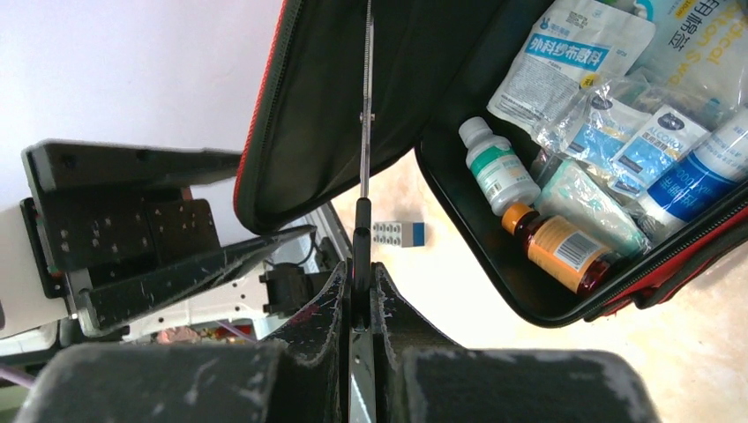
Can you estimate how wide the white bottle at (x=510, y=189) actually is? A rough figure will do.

About 0.04 m.

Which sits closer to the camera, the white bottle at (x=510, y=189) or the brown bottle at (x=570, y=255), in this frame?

The brown bottle.

